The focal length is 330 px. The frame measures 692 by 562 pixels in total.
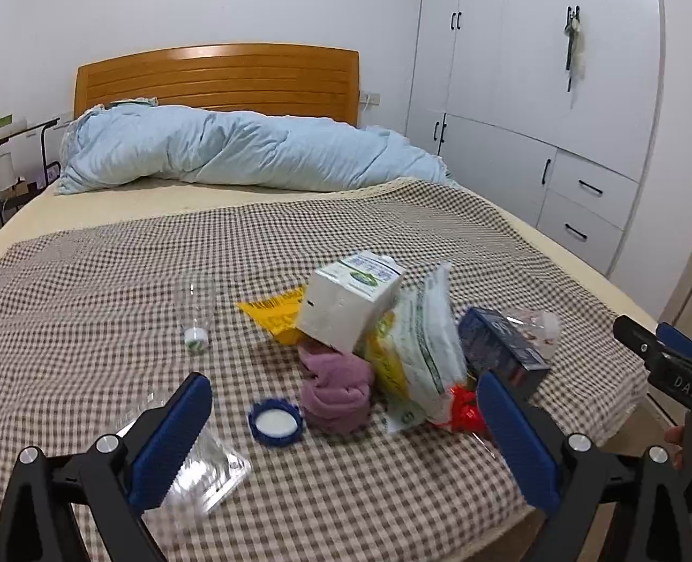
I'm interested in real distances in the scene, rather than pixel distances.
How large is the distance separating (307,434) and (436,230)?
656mm

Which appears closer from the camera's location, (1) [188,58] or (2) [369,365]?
(2) [369,365]

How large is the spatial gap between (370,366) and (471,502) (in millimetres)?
192

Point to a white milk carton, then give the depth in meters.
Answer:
(347, 301), 0.356 meters

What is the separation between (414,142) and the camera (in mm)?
2186

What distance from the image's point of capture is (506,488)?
289 millimetres

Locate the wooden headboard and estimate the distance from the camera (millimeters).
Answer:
(219, 76), 1565 millimeters

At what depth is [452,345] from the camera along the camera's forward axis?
27.4cm

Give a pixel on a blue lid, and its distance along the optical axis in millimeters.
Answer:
(276, 422), 330 millimeters

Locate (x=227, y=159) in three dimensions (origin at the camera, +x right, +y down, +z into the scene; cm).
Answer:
(-36.8, -38.0, 93.4)

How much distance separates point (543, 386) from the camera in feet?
1.357

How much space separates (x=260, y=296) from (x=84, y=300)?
0.344m

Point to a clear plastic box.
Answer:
(203, 467)

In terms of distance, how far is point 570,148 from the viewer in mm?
1110

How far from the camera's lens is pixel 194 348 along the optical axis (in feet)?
1.369

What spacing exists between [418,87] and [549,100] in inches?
44.19

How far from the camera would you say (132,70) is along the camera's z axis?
1.322 m

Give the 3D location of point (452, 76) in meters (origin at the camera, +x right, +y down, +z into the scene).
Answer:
(0.664, -1.270, 1.689)

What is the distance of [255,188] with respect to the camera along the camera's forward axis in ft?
3.334

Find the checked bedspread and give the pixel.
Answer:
(80, 307)

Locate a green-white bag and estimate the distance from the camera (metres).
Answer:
(422, 350), 0.292 metres
